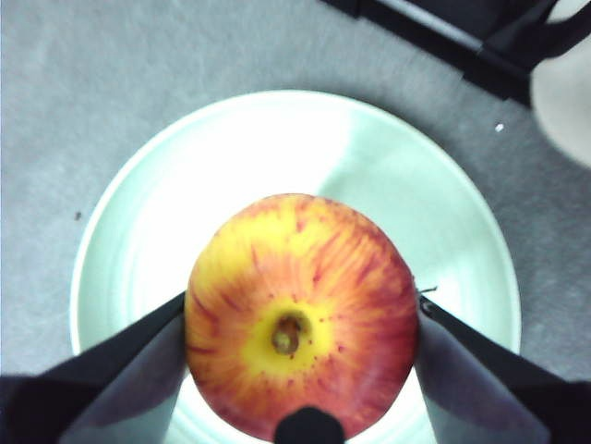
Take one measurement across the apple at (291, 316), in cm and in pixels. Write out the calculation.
Actual span: about 5.8 cm
Opposite edges: (186, 317), (416, 315)
Apparent span = sqrt((416 - 186)^2 + (317 - 315)^2) = 230 px
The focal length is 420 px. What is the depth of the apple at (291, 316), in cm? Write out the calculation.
Distance from the camera = focal length * actual span / apparent span = 420 * 5.8 / 230 = 10.6 cm
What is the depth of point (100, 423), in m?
0.076
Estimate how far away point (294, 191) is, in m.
0.208
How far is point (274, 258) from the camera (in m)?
0.098
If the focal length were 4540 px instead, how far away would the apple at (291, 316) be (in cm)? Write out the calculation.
Distance from the camera = focal length * actual span / apparent span = 4540 * 5.8 / 230 = 114.5 cm
